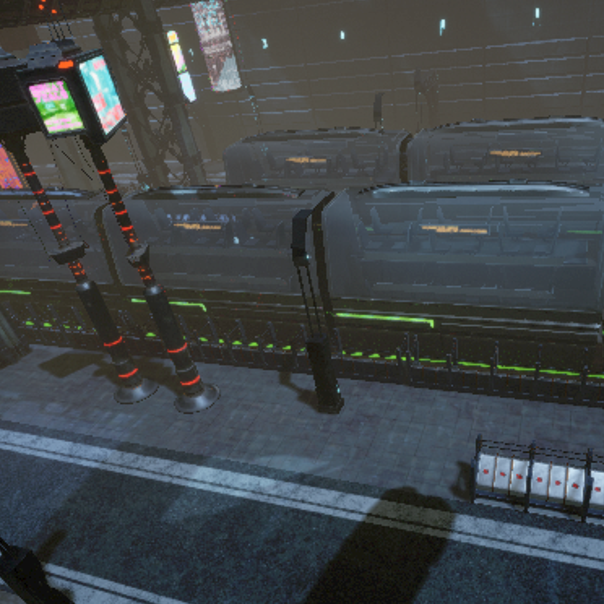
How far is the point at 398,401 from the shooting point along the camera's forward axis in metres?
14.8

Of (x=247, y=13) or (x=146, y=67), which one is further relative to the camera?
(x=247, y=13)

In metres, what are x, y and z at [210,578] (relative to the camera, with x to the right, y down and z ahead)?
(-1.98, 6.04, 10.90)

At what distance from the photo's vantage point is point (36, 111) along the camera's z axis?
11791mm

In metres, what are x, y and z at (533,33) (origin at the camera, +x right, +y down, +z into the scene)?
(13.81, -15.63, 31.65)

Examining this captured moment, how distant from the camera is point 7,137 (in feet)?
46.5

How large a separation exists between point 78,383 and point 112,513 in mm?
6894

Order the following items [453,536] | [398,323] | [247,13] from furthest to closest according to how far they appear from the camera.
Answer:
[247,13] > [398,323] > [453,536]

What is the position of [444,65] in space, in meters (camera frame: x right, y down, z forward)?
(9.22, -14.71, 34.50)

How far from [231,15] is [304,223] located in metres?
32.0

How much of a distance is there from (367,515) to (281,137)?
16953 mm

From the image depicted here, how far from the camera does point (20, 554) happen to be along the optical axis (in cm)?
948

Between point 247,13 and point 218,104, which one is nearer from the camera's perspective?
point 247,13

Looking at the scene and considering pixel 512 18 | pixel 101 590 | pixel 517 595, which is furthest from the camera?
pixel 512 18

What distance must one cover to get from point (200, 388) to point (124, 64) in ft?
63.1

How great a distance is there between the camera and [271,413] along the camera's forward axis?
15473 mm

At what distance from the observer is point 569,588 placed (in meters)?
8.85

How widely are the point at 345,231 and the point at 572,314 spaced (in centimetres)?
747

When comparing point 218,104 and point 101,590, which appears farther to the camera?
point 218,104

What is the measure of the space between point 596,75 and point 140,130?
2618cm

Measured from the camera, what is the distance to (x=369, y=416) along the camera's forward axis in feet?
47.4

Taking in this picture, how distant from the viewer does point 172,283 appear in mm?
20752

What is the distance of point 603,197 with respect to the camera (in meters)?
20.2
